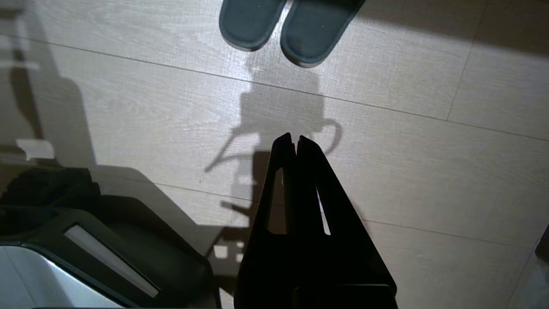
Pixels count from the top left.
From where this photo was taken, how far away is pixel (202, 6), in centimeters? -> Around 42.9 cm.
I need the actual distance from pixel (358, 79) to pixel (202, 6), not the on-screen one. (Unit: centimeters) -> It comes to 25.9 cm.
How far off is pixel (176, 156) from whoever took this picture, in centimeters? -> Depth: 48.7 cm.
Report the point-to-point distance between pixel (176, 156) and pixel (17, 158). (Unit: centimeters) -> Around 26.8 cm, point to point.
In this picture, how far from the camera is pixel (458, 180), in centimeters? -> 50.2 cm from the camera.
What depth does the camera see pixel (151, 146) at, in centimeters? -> It's roughly 48.2 cm from the lens.
